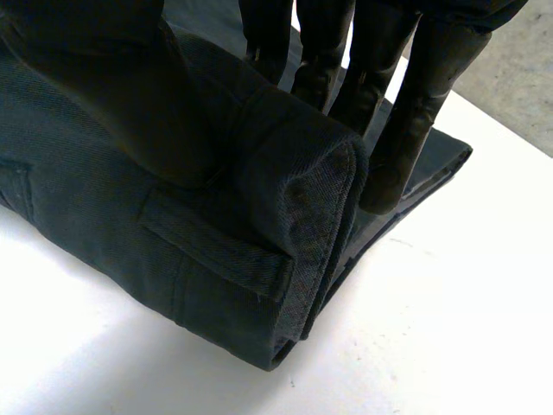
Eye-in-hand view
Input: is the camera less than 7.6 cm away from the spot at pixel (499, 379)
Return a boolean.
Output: False
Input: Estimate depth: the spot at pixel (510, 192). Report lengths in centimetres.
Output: About 36.9 cm.
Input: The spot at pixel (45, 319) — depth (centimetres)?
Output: About 12.1 cm.
